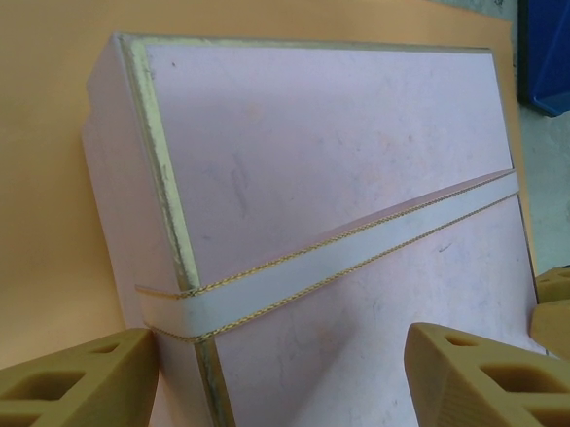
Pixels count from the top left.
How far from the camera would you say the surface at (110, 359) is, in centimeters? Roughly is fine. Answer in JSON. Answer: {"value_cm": 8}
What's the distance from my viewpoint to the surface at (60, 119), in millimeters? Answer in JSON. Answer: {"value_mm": 123}
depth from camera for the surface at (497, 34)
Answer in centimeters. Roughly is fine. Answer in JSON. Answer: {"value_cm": 30}
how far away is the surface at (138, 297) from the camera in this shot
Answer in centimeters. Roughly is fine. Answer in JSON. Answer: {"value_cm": 10}
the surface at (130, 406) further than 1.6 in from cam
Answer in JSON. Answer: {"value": true}
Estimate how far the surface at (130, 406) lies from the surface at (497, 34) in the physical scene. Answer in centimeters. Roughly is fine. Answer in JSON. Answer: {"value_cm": 35}
